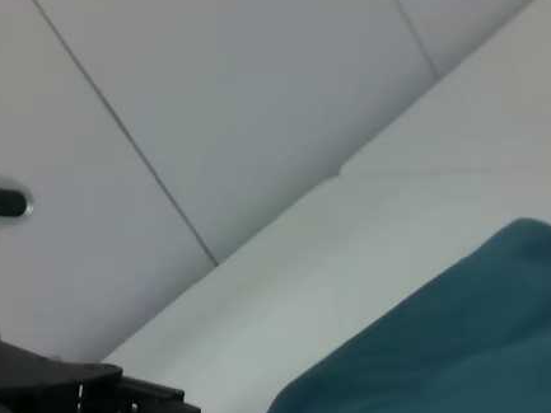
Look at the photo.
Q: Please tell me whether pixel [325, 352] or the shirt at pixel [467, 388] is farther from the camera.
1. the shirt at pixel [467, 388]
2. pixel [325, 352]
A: 2
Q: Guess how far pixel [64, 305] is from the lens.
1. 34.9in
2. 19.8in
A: 1
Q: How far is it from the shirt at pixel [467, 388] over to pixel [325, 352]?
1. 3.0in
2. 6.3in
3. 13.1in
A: 2
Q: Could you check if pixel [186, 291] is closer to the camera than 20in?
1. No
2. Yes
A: 1
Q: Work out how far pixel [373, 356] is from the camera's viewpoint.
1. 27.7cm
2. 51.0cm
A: 2
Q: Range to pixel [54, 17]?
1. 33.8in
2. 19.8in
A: 1
